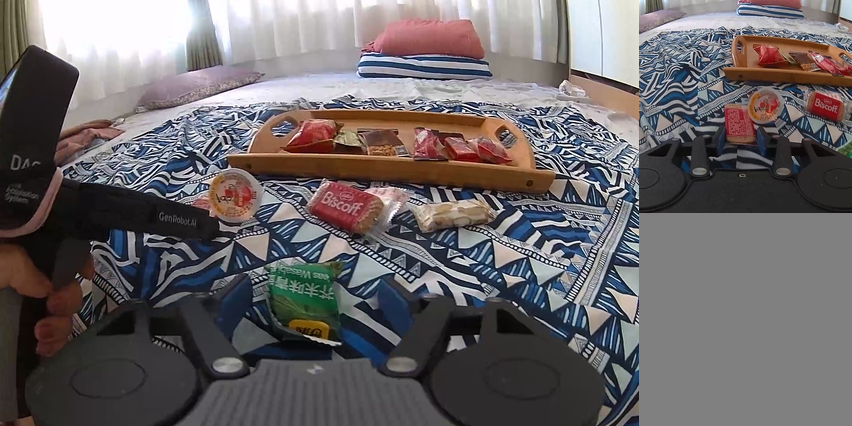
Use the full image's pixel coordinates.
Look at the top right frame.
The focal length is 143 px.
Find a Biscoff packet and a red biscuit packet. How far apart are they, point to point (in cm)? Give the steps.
Biscoff packet: at (825, 106), depth ≈ 18.9 cm
Red biscuit packet: at (738, 123), depth ≈ 15.1 cm
Gap in the image plane ≈ 13.1 cm
Depth gap = 18.9 − 15.1 = 3.8 cm
Distance = √(gap in the image plane² + depth gap²) = √(13.1² + 3.8²) = 13.6 cm
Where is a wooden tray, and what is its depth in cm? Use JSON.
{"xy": [798, 79], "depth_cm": 26.0}
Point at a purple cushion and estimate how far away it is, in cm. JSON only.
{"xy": [651, 22], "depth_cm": 97.1}
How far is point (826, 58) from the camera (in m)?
0.305
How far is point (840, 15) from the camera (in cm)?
123.7
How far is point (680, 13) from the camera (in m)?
1.323
